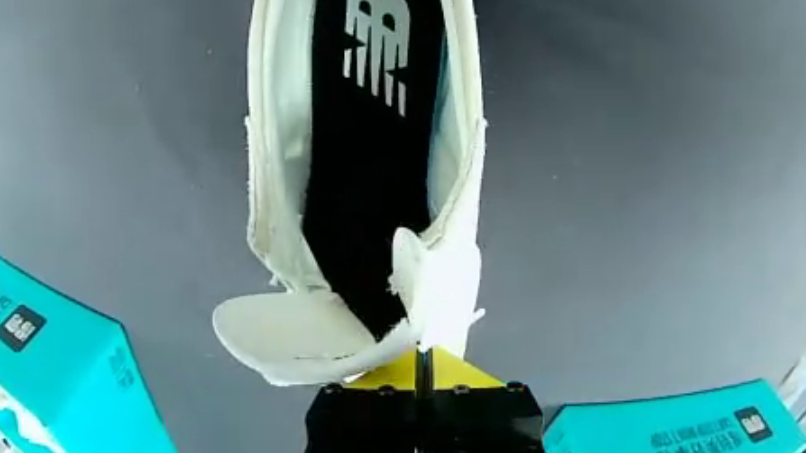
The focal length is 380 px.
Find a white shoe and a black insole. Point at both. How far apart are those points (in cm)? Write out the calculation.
White shoe: at (366, 120), depth ≈ 16.7 cm
Black insole: at (379, 26), depth ≈ 14.9 cm
Gap in the image plane ≈ 3.8 cm
Depth gap = 16.7 - 14.9 = 1.8 cm
Distance = √(gap in the image plane² + depth gap²) = √(3.8² + 1.8²) = 4.2 cm
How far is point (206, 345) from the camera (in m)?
0.267
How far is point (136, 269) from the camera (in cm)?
24.0
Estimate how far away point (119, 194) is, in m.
0.216
